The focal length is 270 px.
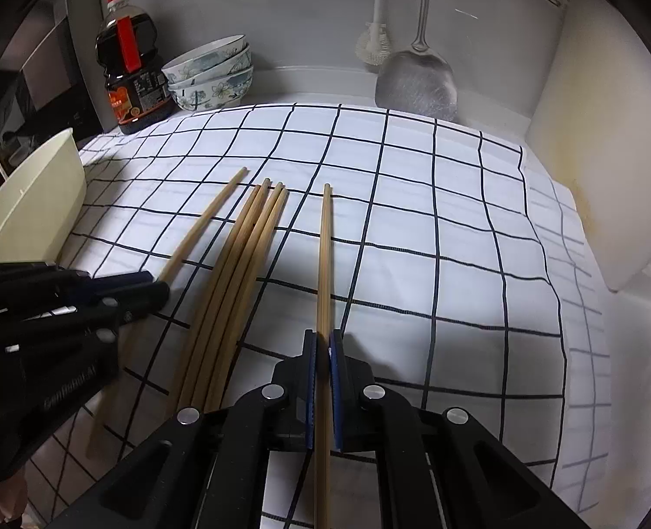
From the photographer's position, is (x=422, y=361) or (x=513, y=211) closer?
(x=422, y=361)

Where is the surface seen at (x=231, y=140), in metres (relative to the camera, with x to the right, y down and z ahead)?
(-0.091, -0.124, 0.233)

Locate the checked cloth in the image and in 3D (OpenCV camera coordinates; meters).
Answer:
(406,261), at (0.048, -0.002, 0.153)

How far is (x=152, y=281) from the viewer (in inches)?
5.34

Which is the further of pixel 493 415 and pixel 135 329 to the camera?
pixel 135 329

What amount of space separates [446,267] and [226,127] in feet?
0.799

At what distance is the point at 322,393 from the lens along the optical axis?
0.359 feet

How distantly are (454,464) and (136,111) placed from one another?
1.556 ft

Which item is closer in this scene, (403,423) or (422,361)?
(403,423)

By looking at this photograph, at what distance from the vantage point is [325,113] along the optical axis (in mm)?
232

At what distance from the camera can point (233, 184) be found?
0.644 ft

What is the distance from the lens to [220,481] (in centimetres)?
3.8

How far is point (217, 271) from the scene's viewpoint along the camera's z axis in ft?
0.483

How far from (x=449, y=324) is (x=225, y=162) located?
0.716 feet

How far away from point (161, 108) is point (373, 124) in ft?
1.063

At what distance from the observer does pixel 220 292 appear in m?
0.138

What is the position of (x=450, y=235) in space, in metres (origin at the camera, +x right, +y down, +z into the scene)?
(0.084, -0.020, 0.165)

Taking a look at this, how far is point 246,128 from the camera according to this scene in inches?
9.26
